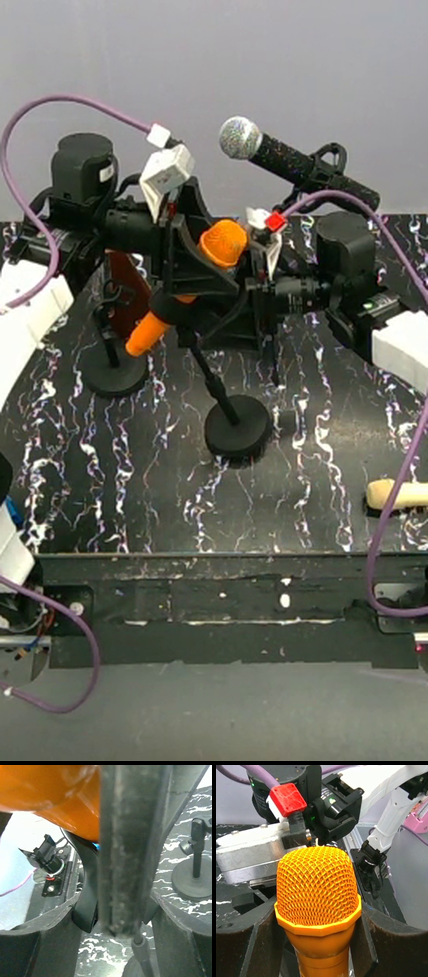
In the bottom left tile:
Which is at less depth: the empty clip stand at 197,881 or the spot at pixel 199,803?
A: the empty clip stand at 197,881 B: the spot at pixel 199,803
A: the empty clip stand at 197,881
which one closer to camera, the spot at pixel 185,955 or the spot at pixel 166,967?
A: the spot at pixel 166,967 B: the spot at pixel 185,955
B: the spot at pixel 185,955
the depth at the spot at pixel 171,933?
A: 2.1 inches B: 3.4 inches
B: 3.4 inches
